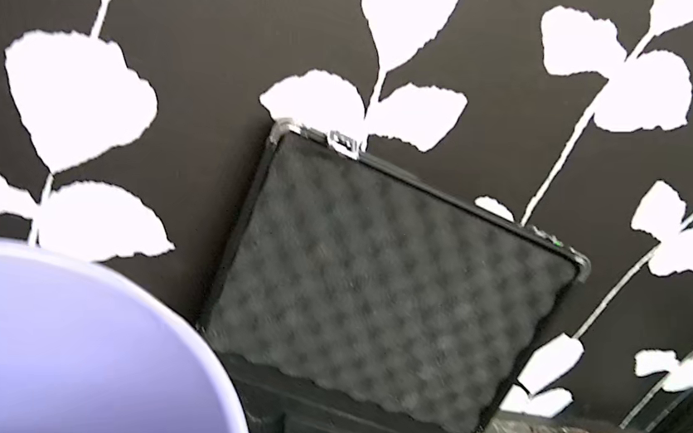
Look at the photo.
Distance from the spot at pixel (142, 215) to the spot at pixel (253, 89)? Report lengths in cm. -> Approximately 13.5 cm.
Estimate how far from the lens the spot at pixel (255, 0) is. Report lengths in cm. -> The spot at pixel (255, 0) sits about 40.5 cm away.
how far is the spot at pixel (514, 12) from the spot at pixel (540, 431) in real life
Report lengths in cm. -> Approximately 48.9 cm.
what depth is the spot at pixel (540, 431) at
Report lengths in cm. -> 70.9 cm, roughly.
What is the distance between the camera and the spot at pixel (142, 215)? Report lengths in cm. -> That's 45.8 cm.
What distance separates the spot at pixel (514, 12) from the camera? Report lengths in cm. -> Close to 46.7 cm.
